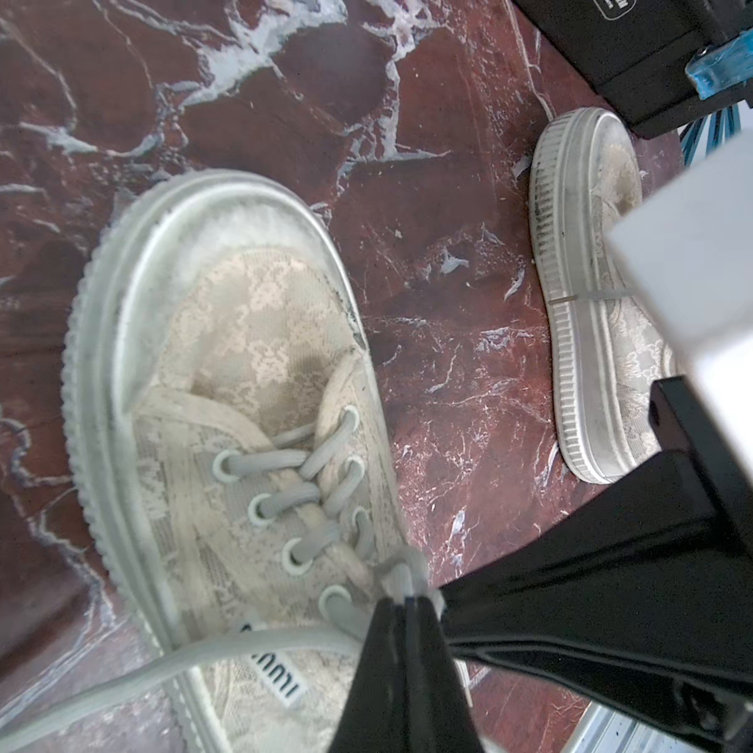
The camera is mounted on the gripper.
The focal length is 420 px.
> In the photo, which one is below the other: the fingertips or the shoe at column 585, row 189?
The fingertips
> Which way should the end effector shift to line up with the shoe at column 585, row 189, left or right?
Right
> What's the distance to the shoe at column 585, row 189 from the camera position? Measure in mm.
Roughly 277mm
